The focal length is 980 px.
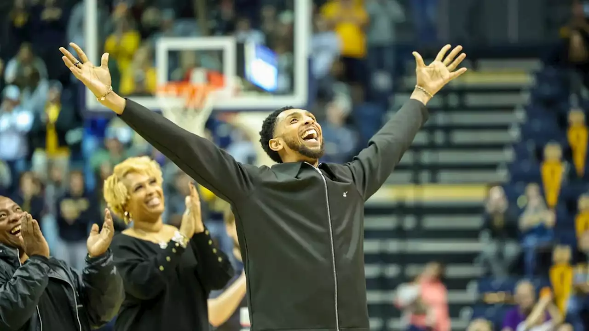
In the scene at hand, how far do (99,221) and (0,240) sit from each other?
304 inches

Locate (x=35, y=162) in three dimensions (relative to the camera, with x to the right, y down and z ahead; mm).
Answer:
(-3723, -36, 14086)

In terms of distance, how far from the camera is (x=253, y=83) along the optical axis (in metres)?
11.6

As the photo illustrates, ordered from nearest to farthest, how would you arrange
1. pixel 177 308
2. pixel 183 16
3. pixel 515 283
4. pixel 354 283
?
pixel 354 283
pixel 177 308
pixel 515 283
pixel 183 16

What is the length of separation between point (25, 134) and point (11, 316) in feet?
35.0

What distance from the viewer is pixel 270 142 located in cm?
446

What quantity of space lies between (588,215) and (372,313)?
3023 mm

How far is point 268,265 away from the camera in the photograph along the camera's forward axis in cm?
407

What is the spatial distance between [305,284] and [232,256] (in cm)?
350

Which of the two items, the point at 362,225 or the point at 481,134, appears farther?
the point at 481,134

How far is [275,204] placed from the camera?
414cm

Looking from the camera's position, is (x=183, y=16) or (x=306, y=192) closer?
(x=306, y=192)

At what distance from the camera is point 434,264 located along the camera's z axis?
12078 mm

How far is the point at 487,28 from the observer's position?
16.3 meters

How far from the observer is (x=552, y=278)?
1164 centimetres

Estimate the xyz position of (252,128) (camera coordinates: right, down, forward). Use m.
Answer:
(-0.49, -0.42, 11.35)

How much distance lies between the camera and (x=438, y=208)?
1427 centimetres

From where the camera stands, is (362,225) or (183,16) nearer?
(362,225)

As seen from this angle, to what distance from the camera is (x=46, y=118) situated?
14469 mm

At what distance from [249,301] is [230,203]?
0.43 meters

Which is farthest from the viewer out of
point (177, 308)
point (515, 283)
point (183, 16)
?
point (183, 16)

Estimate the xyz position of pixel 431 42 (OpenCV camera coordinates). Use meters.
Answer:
(2.22, -1.99, 15.86)

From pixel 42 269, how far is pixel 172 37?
936 cm
